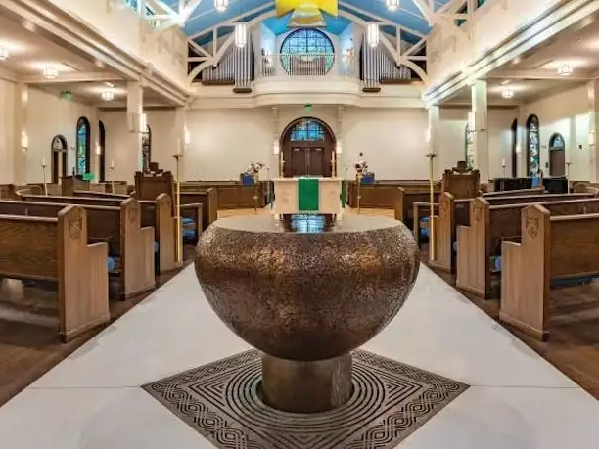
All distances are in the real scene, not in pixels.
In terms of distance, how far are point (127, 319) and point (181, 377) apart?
47.6 inches

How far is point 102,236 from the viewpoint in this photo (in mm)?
4196

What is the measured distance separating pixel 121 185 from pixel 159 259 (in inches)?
351

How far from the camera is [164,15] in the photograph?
1141 centimetres

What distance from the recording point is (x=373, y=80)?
1530 cm

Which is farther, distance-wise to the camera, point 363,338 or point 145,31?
point 145,31

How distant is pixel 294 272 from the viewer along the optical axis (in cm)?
176

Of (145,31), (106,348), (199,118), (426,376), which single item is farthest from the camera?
(199,118)

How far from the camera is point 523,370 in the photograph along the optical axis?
8.03 ft

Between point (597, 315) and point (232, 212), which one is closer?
point (597, 315)

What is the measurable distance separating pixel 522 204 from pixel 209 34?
13.7 meters

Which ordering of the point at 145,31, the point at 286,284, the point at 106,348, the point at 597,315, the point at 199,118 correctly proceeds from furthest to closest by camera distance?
the point at 199,118
the point at 145,31
the point at 597,315
the point at 106,348
the point at 286,284

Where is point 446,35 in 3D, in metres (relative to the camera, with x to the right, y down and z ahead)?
(3.74, -4.79, 12.74)

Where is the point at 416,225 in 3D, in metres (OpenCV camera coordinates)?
(1.54, 0.01, 6.62)

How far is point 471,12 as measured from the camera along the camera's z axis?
1091 cm

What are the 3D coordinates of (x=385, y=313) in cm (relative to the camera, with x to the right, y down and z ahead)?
(33, 34, 192)

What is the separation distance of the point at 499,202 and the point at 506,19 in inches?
219

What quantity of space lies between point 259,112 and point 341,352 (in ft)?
49.0

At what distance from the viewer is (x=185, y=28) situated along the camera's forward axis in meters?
14.3

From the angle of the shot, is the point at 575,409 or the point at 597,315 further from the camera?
the point at 597,315

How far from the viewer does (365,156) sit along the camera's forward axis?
53.3 ft

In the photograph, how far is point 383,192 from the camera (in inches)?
465

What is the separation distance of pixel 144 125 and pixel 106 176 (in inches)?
216
